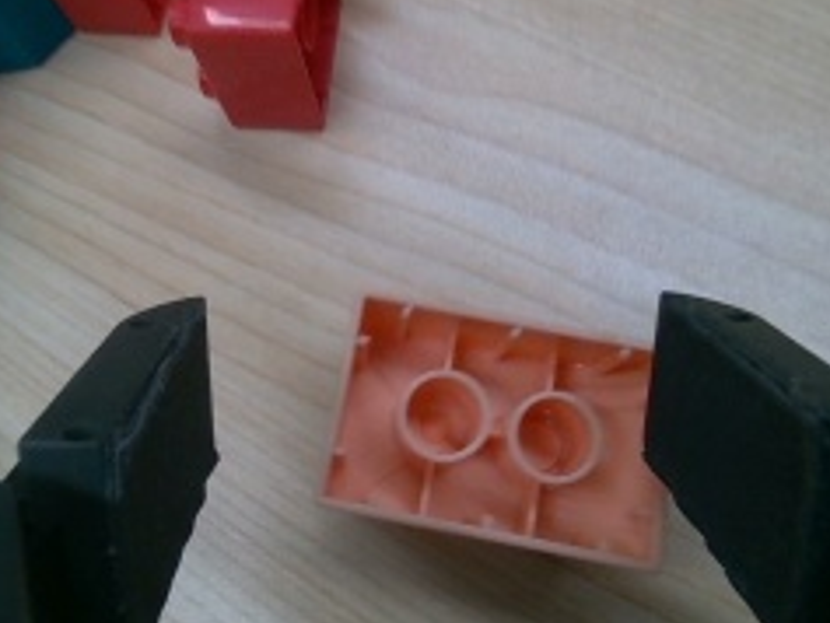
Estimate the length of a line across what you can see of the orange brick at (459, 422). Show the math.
Actual size ≈ 4.3 cm
Endpoints: (344, 399), (643, 459)
Size in the image = sqrt((643 - 344)^2 + (459 - 399)^2) = 305 px
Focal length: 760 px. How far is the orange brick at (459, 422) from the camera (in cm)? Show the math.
Distance = focal length * actual size / size in the image = 760 * 4.3 / 305 = 10.7 cm
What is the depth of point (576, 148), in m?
0.144
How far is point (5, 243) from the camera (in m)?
0.152
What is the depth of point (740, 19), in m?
0.149
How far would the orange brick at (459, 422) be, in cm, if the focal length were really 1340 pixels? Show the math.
Distance = focal length * actual size / size in the image = 1340 * 4.3 / 305 = 18.9 cm
